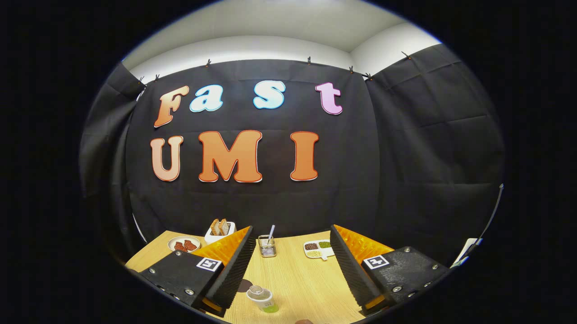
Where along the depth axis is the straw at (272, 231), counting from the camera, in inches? 24.5 inches
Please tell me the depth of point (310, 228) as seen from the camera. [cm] 78.9 centimeters
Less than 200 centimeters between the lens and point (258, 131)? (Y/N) Y
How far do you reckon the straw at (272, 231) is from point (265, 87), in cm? 90.8 centimeters
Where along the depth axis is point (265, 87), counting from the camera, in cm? 75.4 centimeters
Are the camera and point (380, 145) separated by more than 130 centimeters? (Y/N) N
